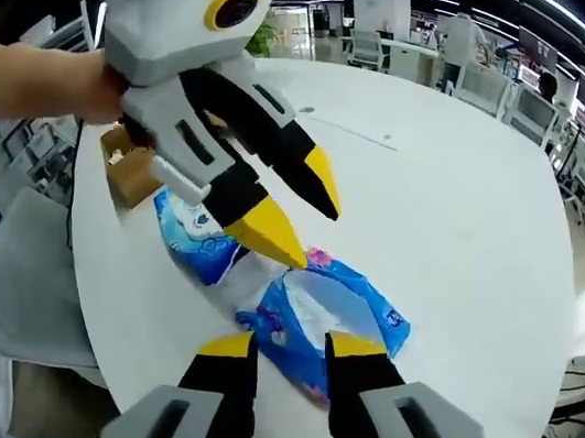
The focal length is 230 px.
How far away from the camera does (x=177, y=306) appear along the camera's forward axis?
225 mm

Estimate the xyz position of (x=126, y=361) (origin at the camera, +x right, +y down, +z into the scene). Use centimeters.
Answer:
(-19.2, 16.1, 17.7)

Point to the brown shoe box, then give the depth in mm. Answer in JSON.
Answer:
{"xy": [133, 167], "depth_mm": 316}

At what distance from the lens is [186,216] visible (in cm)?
26.4

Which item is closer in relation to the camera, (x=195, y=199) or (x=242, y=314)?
(x=195, y=199)

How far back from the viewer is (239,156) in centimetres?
11.1

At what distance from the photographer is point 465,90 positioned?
1.281 m

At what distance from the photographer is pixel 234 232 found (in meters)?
0.114

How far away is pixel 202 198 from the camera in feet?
0.324

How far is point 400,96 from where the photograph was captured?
594mm

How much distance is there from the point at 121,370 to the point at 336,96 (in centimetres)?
74.2

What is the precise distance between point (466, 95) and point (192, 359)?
2.224m

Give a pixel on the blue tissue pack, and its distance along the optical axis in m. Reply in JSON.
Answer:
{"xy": [325, 321], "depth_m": 0.153}

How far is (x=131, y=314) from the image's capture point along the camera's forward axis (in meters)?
0.218

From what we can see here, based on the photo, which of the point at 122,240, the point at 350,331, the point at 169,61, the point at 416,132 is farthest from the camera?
the point at 416,132

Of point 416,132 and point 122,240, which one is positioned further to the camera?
point 416,132

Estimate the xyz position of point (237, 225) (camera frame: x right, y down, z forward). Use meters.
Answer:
(-0.026, 0.003, 0.109)

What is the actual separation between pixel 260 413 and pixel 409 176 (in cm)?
37.1

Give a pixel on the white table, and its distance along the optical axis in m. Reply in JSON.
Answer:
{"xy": [466, 192], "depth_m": 0.303}

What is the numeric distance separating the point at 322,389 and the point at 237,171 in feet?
0.504
